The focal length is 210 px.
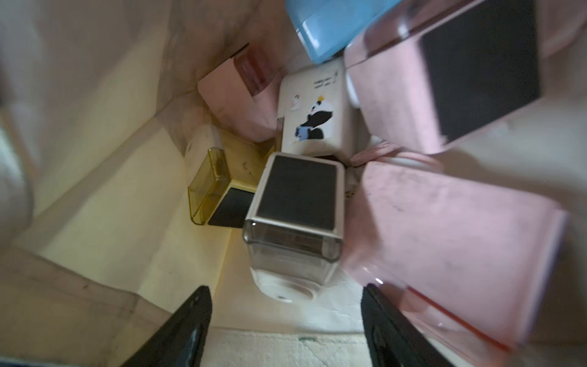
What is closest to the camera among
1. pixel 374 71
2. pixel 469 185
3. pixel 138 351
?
pixel 138 351

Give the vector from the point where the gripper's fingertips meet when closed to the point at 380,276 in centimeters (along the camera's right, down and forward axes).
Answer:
(4.3, -0.8, 0.1)

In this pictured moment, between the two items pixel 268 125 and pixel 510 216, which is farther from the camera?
pixel 268 125

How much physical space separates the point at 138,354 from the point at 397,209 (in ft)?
0.363

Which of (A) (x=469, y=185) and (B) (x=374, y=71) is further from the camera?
(B) (x=374, y=71)

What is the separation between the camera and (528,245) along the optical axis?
0.231 feet

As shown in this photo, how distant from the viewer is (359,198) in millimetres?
115

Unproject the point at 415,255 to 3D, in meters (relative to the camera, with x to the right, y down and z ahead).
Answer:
(0.056, 0.031, 0.090)

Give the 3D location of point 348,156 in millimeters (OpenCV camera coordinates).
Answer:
(44, -16, 150)

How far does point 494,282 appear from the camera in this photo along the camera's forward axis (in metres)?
0.073

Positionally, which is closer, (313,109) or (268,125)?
(313,109)

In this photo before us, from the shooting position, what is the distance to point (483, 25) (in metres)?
0.079

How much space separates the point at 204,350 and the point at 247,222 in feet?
0.390

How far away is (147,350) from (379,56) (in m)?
0.138

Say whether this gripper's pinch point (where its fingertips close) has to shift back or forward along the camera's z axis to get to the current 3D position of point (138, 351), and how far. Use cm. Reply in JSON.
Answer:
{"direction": "back", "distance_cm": 3.4}

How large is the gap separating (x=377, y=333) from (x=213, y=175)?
0.134 metres

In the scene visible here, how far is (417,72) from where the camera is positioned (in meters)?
0.084

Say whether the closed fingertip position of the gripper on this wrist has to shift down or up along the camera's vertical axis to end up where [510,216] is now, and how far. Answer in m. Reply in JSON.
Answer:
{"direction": "up", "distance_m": 0.038}

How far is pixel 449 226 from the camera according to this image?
8.5cm

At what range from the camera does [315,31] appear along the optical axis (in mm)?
147

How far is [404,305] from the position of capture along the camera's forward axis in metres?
0.087

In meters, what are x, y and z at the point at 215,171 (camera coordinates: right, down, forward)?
(-0.055, -0.006, 0.158)

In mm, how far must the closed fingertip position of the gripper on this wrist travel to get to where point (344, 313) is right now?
69

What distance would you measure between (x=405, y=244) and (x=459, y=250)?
0.063ft

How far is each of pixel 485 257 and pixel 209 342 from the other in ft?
0.585

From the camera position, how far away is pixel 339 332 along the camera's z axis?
0.136m

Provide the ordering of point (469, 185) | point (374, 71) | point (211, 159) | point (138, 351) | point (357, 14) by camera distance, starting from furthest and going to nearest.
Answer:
point (211, 159) → point (357, 14) → point (374, 71) → point (469, 185) → point (138, 351)
